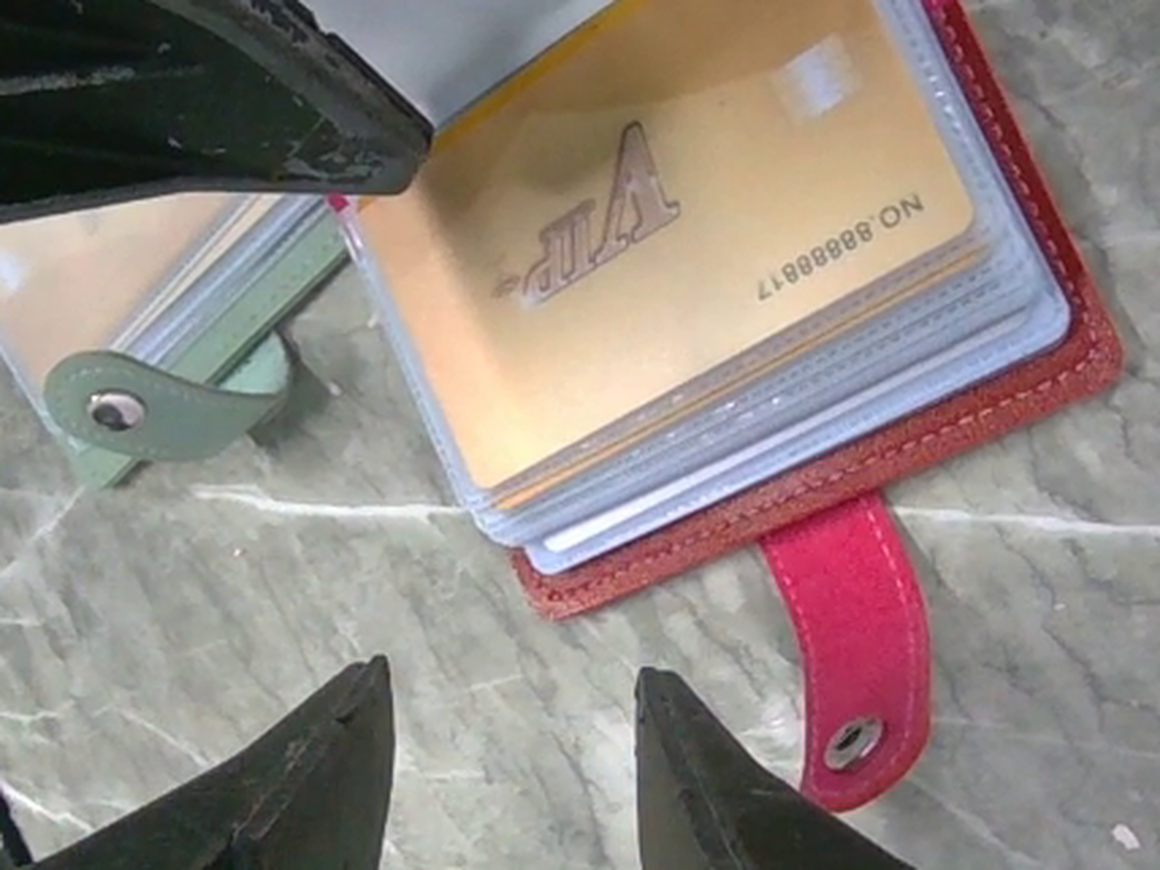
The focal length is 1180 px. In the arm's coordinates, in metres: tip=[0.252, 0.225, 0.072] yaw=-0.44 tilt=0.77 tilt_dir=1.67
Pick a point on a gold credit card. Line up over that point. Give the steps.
Gold credit card: at (695, 185)
Spot straight below the gripper: (675, 586)
Gap right in the picture ~ 0.008 m
Gap up in the picture ~ 0.065 m
Picture right, in the arm's axes = (cos(yaw), sin(yaw)) = (cos(-0.44), sin(-0.44)) = (0.905, -0.426)
Picture up, in the arm's axes = (-sin(yaw), cos(yaw)) = (0.426, 0.905)
Move = gap right * picture right + gap up * picture up = 0.008 * (0.905, -0.426) + 0.065 * (0.426, 0.905) = (0.035, 0.055) m
Goal = tip + move = (0.252, 0.225) + (0.035, 0.055) = (0.287, 0.280) m
Distance to move = sqrt(0.035**2 + 0.055**2) = 0.065 m
Lined up before the move (within 0.02 m)? 0.065 >= 0.02, so no
